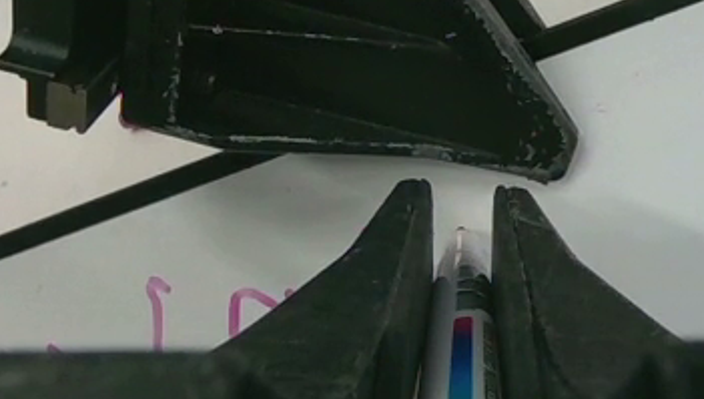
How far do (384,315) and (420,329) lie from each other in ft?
0.052

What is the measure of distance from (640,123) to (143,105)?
0.097m

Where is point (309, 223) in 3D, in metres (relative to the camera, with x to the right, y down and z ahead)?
(-0.008, 0.005, 0.198)

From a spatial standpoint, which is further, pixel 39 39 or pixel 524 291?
pixel 39 39

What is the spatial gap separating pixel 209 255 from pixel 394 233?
0.096 meters

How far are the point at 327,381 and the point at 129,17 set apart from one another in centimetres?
9.9

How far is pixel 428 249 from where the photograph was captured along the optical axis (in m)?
0.120

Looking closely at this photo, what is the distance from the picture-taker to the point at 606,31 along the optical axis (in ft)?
0.562

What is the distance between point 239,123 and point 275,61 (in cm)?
1.4

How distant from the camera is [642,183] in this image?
177 mm

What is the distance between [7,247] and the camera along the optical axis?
21.9cm

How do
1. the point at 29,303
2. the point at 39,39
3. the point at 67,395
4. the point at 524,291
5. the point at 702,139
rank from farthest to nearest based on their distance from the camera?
the point at 29,303 > the point at 702,139 > the point at 39,39 > the point at 524,291 > the point at 67,395

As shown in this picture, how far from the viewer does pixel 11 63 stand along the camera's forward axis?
149 millimetres

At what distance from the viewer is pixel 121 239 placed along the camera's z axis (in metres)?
0.211

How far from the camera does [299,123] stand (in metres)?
0.170

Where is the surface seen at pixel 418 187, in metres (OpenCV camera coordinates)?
(0.011, -0.002, 0.140)

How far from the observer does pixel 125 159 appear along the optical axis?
0.451 metres

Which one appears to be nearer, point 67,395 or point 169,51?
point 67,395

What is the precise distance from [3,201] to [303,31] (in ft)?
1.175

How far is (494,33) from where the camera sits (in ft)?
0.530

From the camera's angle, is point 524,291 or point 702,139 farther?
point 702,139

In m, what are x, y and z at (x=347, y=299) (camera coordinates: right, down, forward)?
(0.000, 0.010, 0.095)

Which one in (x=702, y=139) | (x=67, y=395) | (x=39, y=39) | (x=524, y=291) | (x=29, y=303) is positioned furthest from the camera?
(x=29, y=303)
